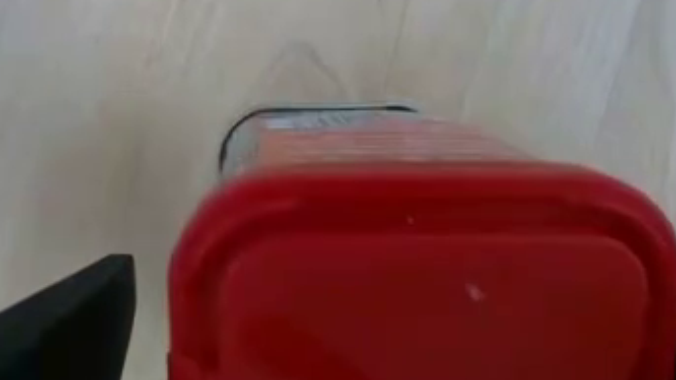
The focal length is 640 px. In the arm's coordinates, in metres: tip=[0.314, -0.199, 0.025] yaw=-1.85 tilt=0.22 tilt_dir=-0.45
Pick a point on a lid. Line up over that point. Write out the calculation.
Lid: pixel (424, 306)
Spot straight below the gripper: (324, 284)
Gap right in the picture ≈ 0.002 m
Gap up in the picture ≈ 0.015 m (as if seen from straight overhead; perspective puts the point's pixel below the landing spot)
Picture right, in the arm's axes = (cos(yaw), sin(yaw)) = (cos(-1.85), sin(-1.85)) = (-0.276, -0.961)
Picture up, in the arm's axes = (-sin(yaw), cos(yaw)) = (0.961, -0.276)
Move = gap right × picture right + gap up × picture up = 0.002 × (-0.276, -0.961) + 0.015 × (0.961, -0.276) = (0.014, -0.006) m
Target = tip + move = (0.314, -0.199) + (0.014, -0.006) = (0.328, -0.205) m
Distance to move = √(0.014² + (-0.006)²) = 0.015 m
Lined up before moving (within 0.02 m)? 0.015 < 0.02, so yes
